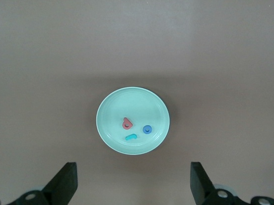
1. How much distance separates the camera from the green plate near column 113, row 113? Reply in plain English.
The camera is 53.6cm from the green plate near column 113, row 113.
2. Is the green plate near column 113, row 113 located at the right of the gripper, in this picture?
No
